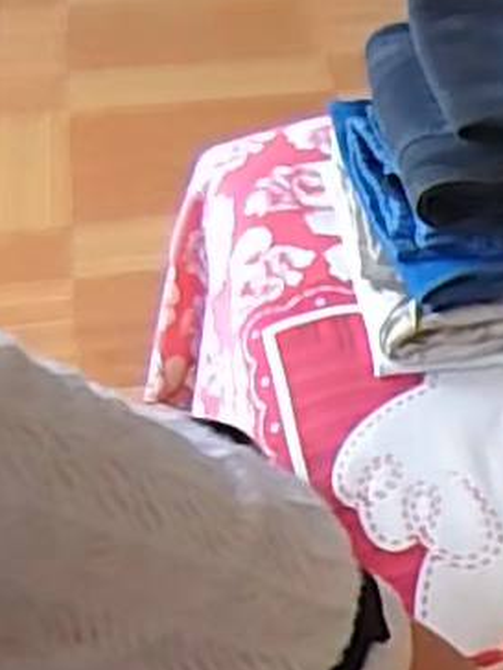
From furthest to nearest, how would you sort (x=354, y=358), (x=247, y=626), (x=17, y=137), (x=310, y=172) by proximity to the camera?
(x=17, y=137), (x=310, y=172), (x=354, y=358), (x=247, y=626)

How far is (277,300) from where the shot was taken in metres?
0.73

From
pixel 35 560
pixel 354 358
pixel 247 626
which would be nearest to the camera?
pixel 35 560

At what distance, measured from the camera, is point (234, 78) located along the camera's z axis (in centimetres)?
152.8

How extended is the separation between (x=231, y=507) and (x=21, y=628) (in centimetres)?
7.9

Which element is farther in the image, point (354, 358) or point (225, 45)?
point (225, 45)

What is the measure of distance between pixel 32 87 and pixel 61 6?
18.8 centimetres

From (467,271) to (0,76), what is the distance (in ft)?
3.51

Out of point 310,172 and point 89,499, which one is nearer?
point 89,499

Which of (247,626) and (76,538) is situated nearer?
(76,538)

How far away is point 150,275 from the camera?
4.360 ft

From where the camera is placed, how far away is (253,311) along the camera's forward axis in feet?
2.42

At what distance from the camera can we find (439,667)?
1.543 ft

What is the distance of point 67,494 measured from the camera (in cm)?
36.6

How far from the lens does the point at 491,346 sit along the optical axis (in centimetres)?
67.5

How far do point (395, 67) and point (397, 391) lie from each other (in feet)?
0.70

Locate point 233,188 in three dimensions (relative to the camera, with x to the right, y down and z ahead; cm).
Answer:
(-1.3, -10.6, 81.6)

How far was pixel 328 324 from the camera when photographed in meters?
0.71

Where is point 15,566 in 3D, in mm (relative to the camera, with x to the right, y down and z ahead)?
(-72, 71, 363)

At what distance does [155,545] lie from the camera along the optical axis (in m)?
0.38

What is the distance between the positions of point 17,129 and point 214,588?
122.7 centimetres

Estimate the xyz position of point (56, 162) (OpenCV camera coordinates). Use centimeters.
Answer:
(-25.5, -22.6, 149.2)
